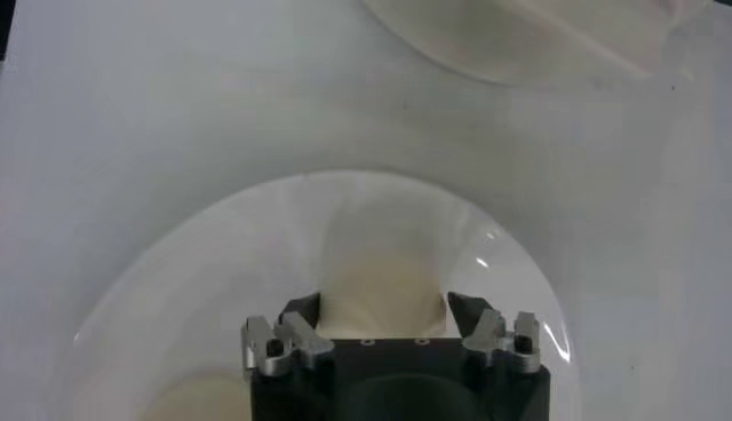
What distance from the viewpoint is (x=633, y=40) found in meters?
0.290

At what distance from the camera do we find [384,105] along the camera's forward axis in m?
0.246

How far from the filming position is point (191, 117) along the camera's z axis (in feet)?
0.716

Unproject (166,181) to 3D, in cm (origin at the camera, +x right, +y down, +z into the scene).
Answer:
(-11.7, -2.1, 21.6)

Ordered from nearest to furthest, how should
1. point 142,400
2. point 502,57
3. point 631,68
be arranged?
1. point 142,400
2. point 502,57
3. point 631,68

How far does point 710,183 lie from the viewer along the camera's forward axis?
1.022 feet

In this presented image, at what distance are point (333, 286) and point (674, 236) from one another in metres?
0.281

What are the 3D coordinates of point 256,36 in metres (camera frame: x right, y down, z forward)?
(-0.068, -0.109, 0.226)

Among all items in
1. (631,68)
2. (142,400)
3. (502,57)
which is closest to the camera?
(142,400)

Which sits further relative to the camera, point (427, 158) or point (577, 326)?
point (577, 326)

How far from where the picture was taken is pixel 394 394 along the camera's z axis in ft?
0.424

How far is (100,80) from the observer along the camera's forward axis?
0.207m

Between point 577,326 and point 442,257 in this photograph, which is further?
point 577,326

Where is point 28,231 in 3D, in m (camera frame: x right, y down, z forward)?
(-0.183, 0.008, 0.200)

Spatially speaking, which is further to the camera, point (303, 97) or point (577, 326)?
point (577, 326)

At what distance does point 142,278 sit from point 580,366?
0.996ft

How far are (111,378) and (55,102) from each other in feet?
0.495

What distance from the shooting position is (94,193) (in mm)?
207

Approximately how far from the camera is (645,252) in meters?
0.297

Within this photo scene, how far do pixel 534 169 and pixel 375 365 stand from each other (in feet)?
0.641

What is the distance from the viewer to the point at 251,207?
0.673ft

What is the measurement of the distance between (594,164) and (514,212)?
7.8 cm
